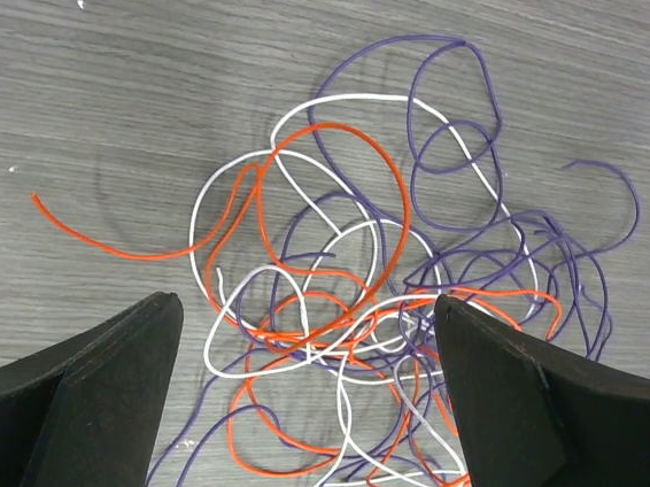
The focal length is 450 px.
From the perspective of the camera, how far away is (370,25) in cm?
21.2

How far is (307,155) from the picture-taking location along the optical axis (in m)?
0.218

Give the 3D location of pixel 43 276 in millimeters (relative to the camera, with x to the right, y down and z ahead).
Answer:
(-126, 15, 197)

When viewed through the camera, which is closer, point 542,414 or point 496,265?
point 542,414

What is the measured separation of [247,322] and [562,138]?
0.201m

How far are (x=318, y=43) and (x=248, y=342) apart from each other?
15.0cm

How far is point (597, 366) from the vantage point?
0.088 m

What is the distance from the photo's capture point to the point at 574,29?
24.2 centimetres

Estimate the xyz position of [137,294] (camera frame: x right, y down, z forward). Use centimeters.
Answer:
(-8.9, 2.4, 21.1)

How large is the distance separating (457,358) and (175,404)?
162 millimetres

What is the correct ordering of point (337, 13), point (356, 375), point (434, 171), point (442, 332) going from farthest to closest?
point (356, 375)
point (434, 171)
point (337, 13)
point (442, 332)

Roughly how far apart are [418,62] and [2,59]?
7.09 inches

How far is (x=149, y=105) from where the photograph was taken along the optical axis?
0.636 feet

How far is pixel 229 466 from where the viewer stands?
0.246 m

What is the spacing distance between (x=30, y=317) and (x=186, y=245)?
7.7 centimetres

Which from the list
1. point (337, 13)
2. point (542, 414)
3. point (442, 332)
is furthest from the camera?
point (337, 13)

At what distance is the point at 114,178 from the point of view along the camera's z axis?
0.196 meters

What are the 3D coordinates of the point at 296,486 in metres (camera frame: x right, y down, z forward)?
(-0.017, 0.144, 0.262)

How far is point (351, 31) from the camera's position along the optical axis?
21.0 cm

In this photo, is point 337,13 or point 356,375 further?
point 356,375

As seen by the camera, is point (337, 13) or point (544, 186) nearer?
point (337, 13)

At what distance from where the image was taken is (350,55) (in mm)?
213

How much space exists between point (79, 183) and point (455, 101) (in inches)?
7.22
